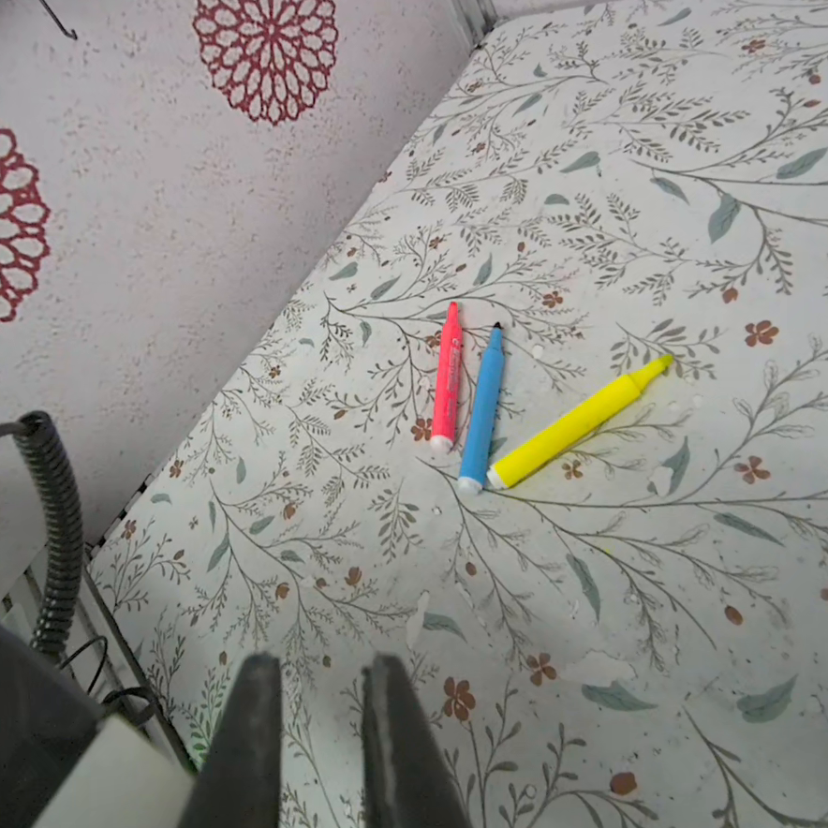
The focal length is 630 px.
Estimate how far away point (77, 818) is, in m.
0.079
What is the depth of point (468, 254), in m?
0.525
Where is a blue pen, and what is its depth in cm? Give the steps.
Location: (483, 414)
Edges: (469, 495), (499, 325)
Span in pixels = sqrt((499 - 469)^2 + (495 - 325)^2) = 173 px
Actual span ≈ 11.8 cm
Distance = focal length * actual span / span in pixels = 630 * 11.8 / 173 = 43.0 cm
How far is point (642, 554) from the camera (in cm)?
31.8
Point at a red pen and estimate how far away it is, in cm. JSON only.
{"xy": [452, 324], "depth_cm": 47.3}
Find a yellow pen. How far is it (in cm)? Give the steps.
Location: (608, 403)
Edges: (490, 484), (671, 359)
Span in pixels = sqrt((671 - 490)^2 + (484 - 359)^2) = 220 px
Actual span ≈ 12.4 cm
Distance = focal length * actual span / span in pixels = 630 * 12.4 / 220 = 35.5 cm
